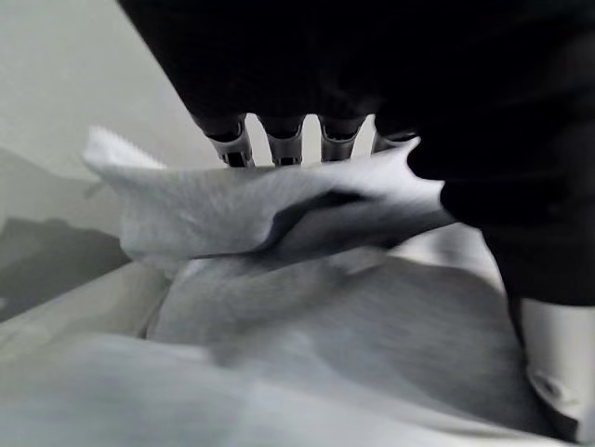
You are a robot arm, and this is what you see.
For the spot at (485, 344) and the spot at (231, 414), which is farther from the camera? spot at (485, 344)
